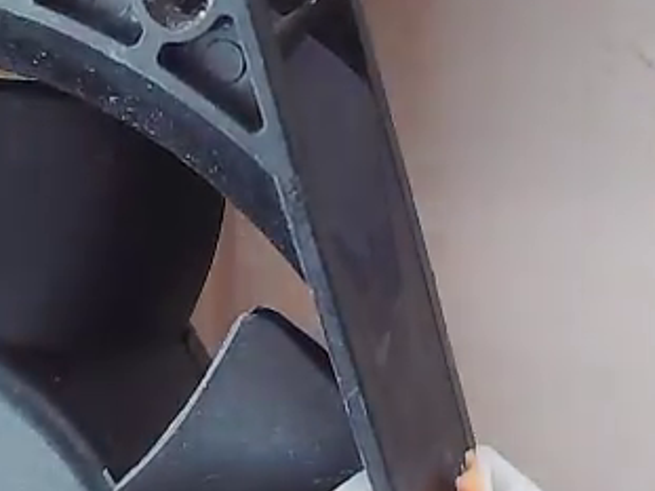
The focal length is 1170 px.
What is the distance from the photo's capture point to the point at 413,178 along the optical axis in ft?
0.893

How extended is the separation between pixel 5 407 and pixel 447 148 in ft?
0.514

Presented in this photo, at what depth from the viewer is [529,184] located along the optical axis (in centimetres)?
26.0

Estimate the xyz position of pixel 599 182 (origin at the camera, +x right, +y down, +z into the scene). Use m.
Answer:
(0.060, -0.014, 0.253)

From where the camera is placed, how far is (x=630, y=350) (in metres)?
0.253

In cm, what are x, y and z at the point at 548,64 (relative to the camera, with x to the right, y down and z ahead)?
(4.9, -4.1, 25.6)

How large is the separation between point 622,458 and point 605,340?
28 millimetres

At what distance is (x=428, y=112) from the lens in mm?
269

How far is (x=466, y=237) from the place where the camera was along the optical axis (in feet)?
0.879

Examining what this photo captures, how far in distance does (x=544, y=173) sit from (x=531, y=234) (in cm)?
1.4

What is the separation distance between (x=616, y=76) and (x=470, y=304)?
0.063m

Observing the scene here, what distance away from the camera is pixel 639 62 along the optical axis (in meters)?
0.246

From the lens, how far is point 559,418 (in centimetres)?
26.2

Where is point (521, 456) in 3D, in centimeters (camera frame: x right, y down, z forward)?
(4.5, 4.9, 26.6)

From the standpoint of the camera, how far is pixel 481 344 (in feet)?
0.881

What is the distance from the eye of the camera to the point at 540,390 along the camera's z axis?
10.37 inches
